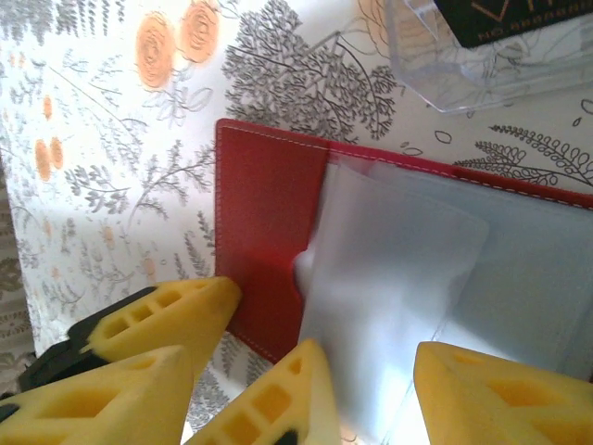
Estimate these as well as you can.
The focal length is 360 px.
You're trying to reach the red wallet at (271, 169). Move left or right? left
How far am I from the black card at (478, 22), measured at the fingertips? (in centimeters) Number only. 9.4
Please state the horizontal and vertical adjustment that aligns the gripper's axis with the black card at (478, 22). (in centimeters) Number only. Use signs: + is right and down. (4.2, -7.9)
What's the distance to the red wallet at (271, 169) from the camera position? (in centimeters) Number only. 15.1
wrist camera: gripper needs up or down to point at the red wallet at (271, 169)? up
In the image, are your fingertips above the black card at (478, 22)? no
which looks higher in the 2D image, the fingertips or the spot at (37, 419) the fingertips
